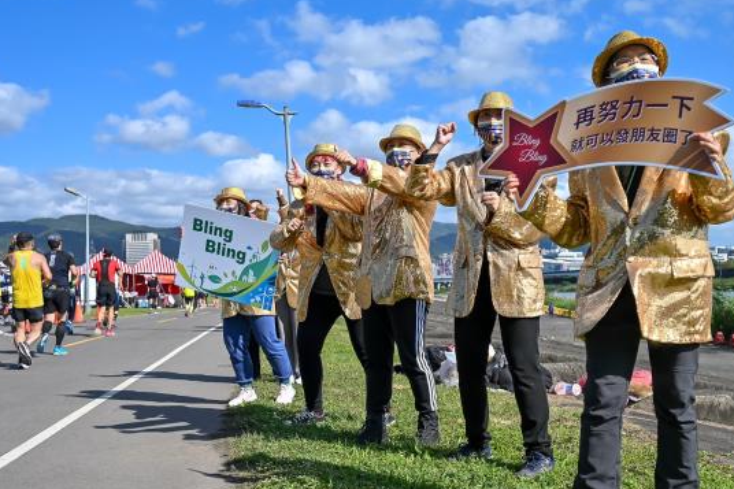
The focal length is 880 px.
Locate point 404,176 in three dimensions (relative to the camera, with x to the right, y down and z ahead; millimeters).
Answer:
(230, -417, 5359)

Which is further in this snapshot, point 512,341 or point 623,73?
point 512,341

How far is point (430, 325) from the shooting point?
78.0 feet

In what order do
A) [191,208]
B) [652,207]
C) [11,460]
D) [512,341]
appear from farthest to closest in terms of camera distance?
[191,208]
[11,460]
[512,341]
[652,207]

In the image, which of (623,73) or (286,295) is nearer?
(623,73)

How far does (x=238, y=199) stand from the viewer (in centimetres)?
928

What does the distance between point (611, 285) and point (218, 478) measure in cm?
290

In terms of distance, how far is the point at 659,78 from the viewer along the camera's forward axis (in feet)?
11.5

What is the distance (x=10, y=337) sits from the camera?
19.6 meters

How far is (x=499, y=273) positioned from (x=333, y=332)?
47.8 feet

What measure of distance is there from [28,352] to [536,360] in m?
9.42

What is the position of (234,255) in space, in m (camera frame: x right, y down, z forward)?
(-1.30, 0.11, 8.75)

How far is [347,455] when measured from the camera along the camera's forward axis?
5.59 meters

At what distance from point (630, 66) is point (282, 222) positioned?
4229 millimetres

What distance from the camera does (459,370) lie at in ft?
17.8

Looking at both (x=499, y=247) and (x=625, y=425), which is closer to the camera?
(x=499, y=247)

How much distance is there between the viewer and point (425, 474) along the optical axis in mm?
5007

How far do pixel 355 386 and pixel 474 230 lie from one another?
4.62 metres

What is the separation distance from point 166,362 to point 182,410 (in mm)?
5236

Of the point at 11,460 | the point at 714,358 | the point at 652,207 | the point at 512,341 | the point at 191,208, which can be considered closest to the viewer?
the point at 652,207

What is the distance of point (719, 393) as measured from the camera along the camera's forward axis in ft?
30.7

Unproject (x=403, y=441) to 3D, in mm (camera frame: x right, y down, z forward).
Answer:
(253, 1372, 6124)

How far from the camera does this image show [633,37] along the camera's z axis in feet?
12.5
